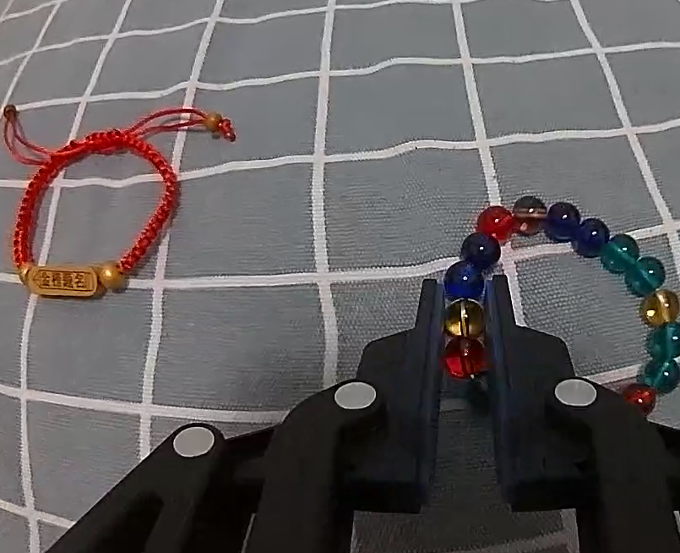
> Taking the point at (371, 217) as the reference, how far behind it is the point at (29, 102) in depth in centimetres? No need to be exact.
By about 4 cm.
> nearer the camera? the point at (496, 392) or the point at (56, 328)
It's the point at (496, 392).
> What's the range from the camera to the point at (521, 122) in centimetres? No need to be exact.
It's about 15 cm away.
